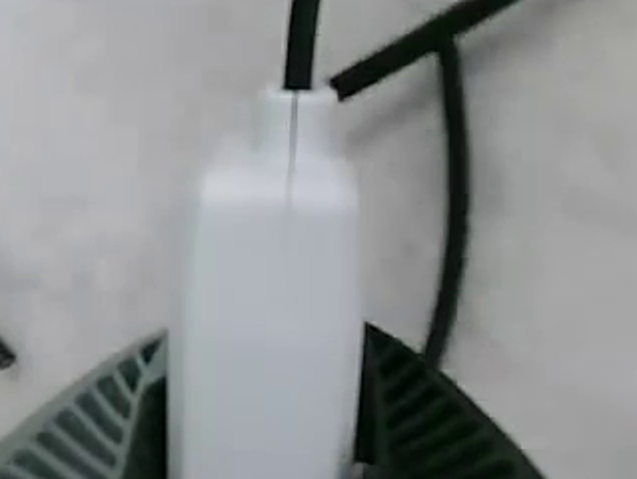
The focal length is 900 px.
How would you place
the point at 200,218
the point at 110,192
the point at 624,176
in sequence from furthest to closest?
1. the point at 110,192
2. the point at 624,176
3. the point at 200,218

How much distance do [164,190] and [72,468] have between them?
71 millimetres

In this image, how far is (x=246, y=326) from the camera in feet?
0.335

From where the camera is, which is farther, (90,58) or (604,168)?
(90,58)

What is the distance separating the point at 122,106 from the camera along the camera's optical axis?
16.1 centimetres

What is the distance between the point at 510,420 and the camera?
14.5 centimetres

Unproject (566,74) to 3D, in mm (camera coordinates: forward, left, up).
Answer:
(142, -39, 26)

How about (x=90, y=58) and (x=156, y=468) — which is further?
(x=90, y=58)

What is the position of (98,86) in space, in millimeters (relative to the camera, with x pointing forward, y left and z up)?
(162, 40, 28)

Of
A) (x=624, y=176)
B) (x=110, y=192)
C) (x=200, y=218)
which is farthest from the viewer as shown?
(x=110, y=192)

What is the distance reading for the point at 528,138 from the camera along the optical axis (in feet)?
0.471

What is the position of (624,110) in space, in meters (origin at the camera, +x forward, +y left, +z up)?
(0.140, -0.047, 0.020)

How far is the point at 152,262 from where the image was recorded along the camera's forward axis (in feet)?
0.524

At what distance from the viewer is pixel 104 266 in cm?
16.2

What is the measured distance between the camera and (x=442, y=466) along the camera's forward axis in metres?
0.102

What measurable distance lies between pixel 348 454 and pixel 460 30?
0.069 m

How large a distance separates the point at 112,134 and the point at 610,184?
0.279 feet

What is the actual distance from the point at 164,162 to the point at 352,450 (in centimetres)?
7.1

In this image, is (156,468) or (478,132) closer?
(156,468)

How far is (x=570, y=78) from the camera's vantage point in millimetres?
142

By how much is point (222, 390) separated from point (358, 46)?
7.0cm

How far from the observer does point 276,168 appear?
10.2 centimetres

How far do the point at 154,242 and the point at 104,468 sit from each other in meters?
0.067
